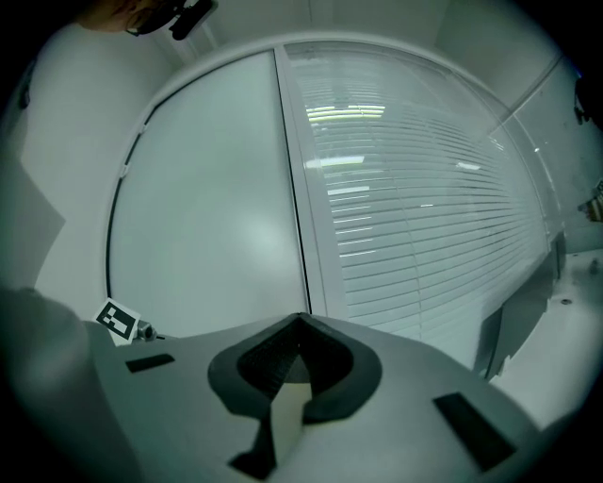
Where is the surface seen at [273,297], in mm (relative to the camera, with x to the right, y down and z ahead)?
(-50, 98, 242)

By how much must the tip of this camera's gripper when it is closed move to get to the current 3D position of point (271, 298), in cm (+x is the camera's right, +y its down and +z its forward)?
(-4.6, 4.7, 13.6)

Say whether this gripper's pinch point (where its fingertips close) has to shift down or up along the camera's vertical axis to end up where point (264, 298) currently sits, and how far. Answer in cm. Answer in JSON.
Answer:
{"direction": "down", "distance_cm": 4.9}

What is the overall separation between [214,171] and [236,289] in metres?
0.28

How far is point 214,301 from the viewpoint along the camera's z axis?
0.835ft

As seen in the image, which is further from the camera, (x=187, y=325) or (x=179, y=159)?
(x=179, y=159)

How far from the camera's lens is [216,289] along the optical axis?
0.844 ft

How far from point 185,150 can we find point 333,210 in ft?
1.60

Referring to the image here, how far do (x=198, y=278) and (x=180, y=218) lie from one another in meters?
0.16

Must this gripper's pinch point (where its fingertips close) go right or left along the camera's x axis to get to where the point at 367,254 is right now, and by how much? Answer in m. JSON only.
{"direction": "right", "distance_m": 0.118}

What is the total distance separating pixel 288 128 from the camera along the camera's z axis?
0.26 metres

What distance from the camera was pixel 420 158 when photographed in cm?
23.7

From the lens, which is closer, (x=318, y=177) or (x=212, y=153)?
(x=318, y=177)

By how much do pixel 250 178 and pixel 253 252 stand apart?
0.516 feet

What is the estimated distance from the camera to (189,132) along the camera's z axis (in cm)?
33.7

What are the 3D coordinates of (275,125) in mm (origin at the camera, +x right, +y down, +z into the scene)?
(-65, -290, 292)

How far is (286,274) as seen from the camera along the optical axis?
245 mm

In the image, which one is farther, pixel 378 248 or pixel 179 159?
pixel 179 159

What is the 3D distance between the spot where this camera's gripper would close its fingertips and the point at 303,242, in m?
0.12

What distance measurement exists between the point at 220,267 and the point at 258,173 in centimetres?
21.2

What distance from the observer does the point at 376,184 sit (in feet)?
0.78

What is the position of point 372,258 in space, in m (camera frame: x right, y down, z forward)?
(0.119, 0.027, 0.222)

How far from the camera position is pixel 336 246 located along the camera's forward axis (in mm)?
215

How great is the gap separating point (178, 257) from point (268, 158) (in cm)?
31.1

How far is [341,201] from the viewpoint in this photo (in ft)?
0.78
